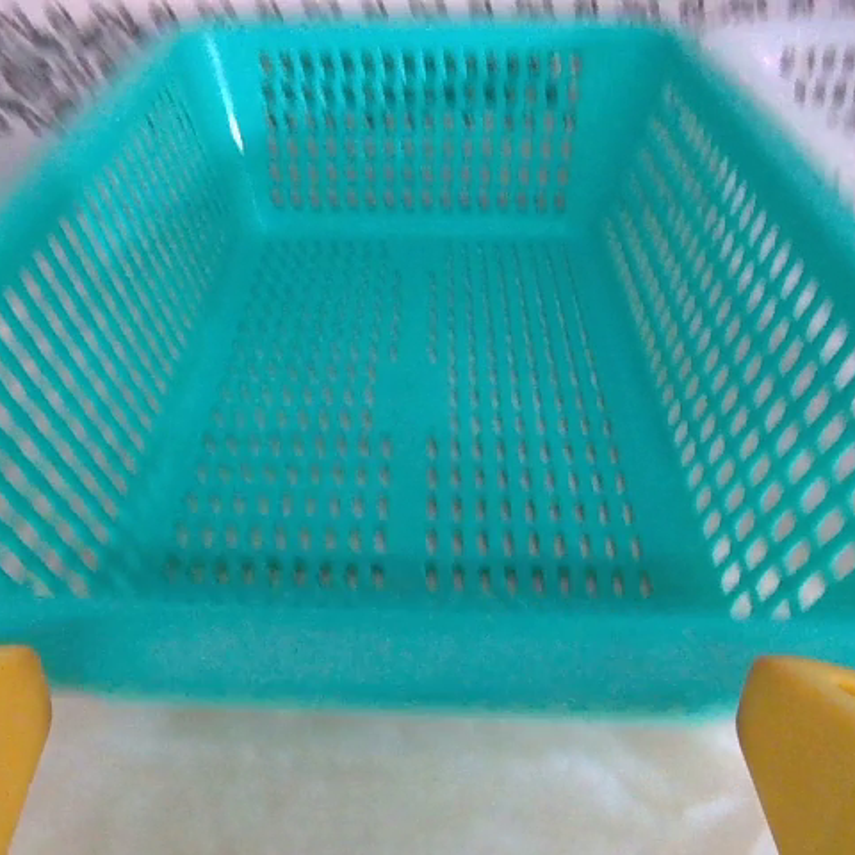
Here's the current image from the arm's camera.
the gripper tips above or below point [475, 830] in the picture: above
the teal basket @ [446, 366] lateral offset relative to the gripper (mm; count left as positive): -24
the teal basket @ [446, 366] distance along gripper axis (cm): 22.5
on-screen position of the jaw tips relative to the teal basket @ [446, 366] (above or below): below
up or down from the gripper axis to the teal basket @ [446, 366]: down
